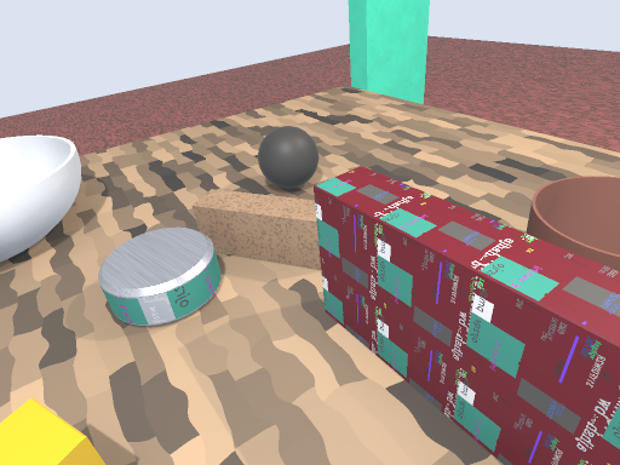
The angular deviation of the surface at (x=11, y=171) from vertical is 32°.
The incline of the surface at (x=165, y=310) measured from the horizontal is 90°.
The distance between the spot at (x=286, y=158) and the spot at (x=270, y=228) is 5 in.
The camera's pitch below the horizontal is 33°.
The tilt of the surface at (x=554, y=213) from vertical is 3°.
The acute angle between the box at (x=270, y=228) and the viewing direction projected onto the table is 65°.
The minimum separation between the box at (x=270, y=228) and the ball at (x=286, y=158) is 3 in.
